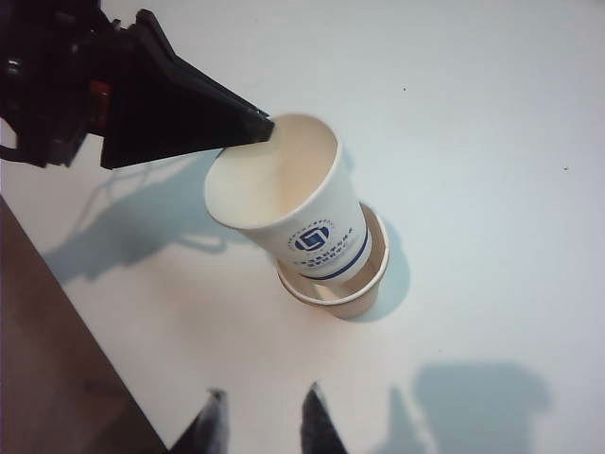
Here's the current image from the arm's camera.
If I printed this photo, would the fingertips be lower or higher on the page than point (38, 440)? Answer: higher
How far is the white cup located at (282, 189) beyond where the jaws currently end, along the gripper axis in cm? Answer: about 16.3 cm
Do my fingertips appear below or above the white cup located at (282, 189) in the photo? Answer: below
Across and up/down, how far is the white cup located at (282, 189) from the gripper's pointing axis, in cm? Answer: left by 1.0 cm, down by 3.2 cm
